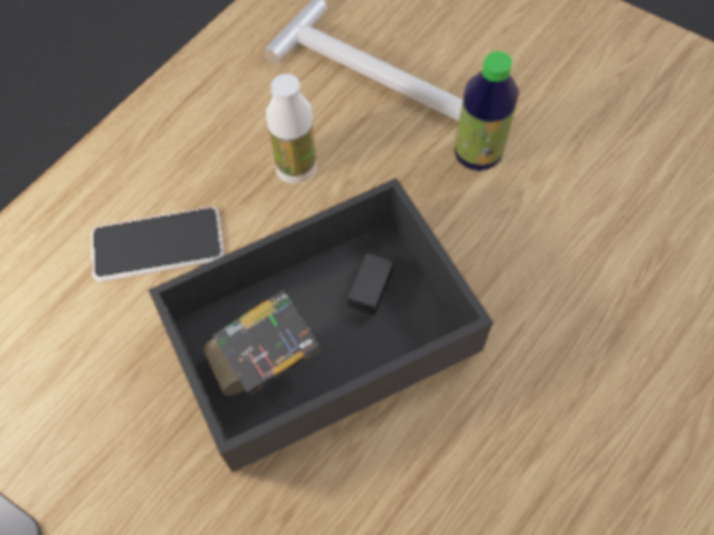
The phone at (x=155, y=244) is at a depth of 0.887 m.
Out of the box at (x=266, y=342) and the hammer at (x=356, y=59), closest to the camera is the box.
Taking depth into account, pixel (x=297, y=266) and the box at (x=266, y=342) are 0.145 m apart.
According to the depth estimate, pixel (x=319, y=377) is 0.810 m from the camera.
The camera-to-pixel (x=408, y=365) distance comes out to 0.747 m.
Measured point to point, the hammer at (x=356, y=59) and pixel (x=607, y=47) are 0.328 m apart.
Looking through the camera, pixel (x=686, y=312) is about 0.847 m away.
